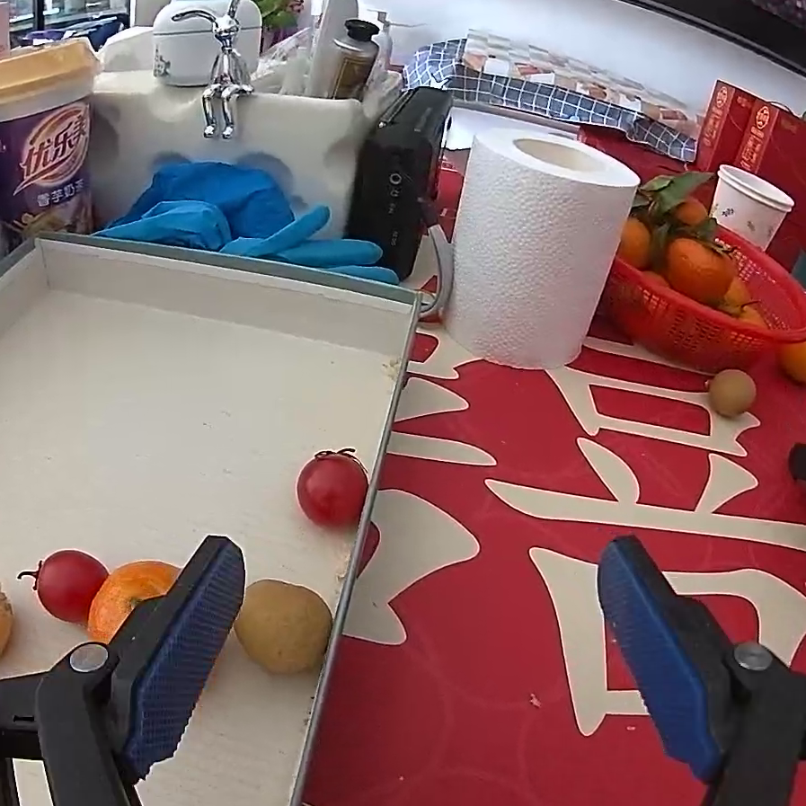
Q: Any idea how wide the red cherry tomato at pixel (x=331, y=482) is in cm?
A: It's about 2.2 centimeters across.
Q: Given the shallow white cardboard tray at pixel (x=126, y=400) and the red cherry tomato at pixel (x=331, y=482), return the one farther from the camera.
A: I'd go with the shallow white cardboard tray.
